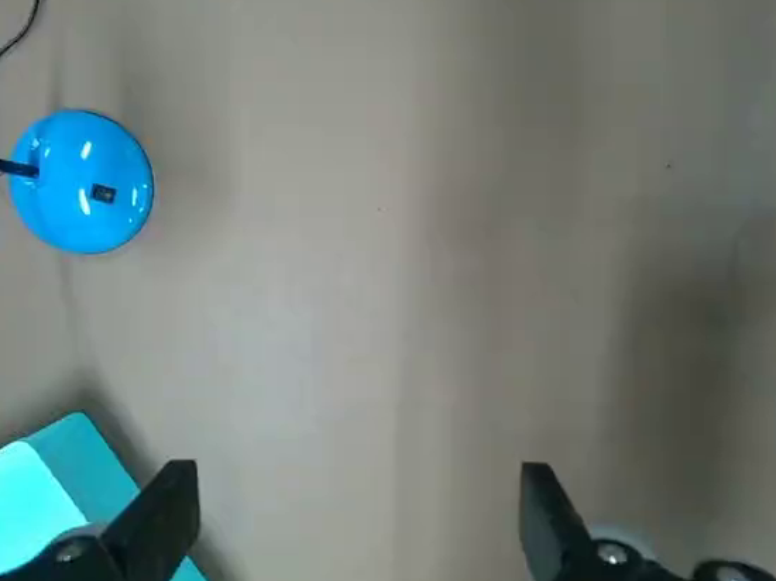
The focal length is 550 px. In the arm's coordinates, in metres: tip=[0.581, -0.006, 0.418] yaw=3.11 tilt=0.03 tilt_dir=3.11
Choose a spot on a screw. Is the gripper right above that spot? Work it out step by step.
Screw: at (730, 574)
Going straight down, the gripper lands at: (377, 290)
Error right in the picture ≈ 0.064 m
Error up in the picture ≈ 0.012 m (as if seen from straight overhead; perspective puts the point's pixel below the landing spot)
Picture right, in the arm's axes = (cos(yaw), sin(yaw)) = (cos(3.11), sin(3.11)) = (-1.000, 0.032)
Picture up, in the arm's axes = (-sin(yaw), cos(yaw)) = (-0.032, -1.000)
Move = error right · picture right + error up · picture up = 0.064 · (-1.000, 0.032) + 0.012 · (-0.032, -1.000) = (-0.064, -0.010) m
Target = tip + move = (0.581, -0.006) + (-0.064, -0.010) = (0.517, -0.016) m
Distance to move = √((-0.064)² + (-0.010)²) = 0.065 m
Lined up (within 0.02 m)? 0.065 ≥ 0.02, so no
